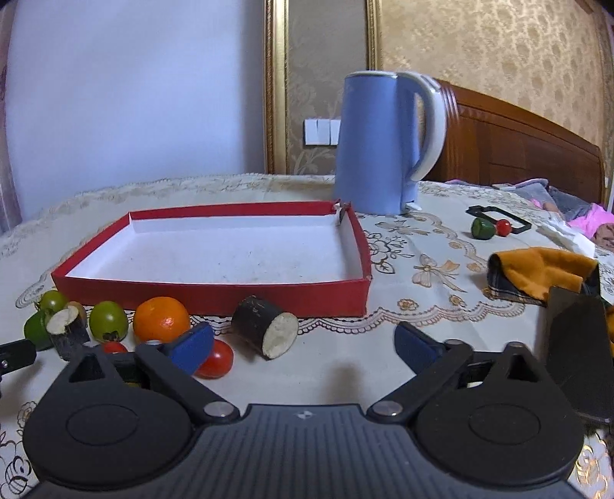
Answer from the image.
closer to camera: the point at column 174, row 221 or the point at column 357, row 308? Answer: point at column 357, row 308
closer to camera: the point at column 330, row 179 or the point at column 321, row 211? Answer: point at column 321, row 211
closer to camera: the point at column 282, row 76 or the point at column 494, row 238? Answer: point at column 494, row 238
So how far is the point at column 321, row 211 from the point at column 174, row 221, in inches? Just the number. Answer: 8.1
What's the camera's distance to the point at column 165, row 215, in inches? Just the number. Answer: 14.7
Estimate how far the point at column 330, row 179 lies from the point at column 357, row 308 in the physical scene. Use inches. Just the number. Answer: 19.2
